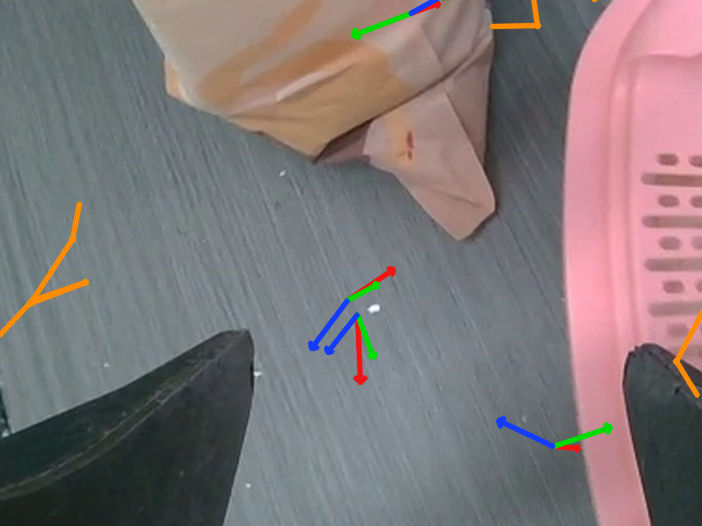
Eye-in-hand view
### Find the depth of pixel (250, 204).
~357 millimeters.

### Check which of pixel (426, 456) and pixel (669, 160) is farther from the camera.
Pixel (426, 456).

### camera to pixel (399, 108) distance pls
~302 millimeters.

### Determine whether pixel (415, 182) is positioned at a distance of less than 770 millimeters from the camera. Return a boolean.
True

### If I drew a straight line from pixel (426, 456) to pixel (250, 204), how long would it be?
~145 millimeters.

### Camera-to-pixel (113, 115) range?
~391 millimeters.

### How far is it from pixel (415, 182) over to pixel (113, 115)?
~170 millimeters.

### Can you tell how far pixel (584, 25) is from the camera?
~321 millimeters.

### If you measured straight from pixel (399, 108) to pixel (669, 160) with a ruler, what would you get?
~124 millimeters.

